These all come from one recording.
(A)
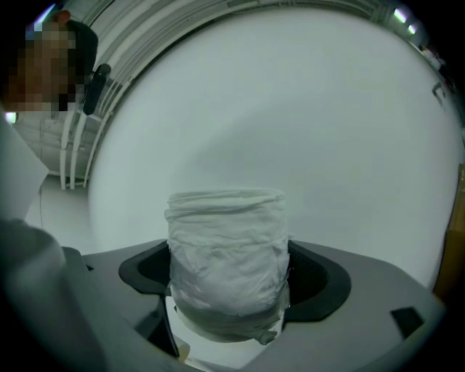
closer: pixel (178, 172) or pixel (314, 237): pixel (314, 237)
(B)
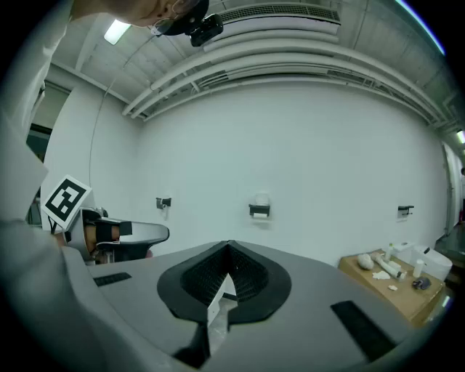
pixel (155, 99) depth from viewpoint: 1154 mm
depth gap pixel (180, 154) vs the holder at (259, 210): 347 mm
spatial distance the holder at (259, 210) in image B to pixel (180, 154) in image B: 1107 mm
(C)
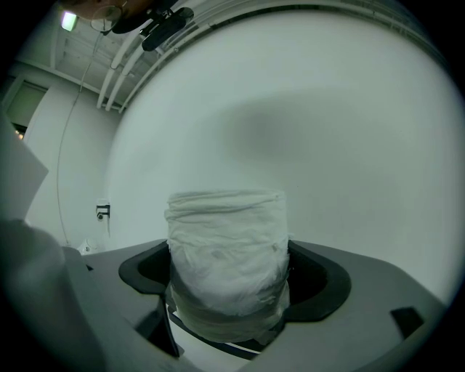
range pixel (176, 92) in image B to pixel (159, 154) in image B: 1133 mm
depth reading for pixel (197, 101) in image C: 249 mm
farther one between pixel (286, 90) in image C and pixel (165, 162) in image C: pixel (165, 162) in image C
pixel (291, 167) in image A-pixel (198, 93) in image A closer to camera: pixel (291, 167) in image A
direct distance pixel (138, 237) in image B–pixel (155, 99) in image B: 1952 mm
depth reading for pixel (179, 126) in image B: 1325 mm
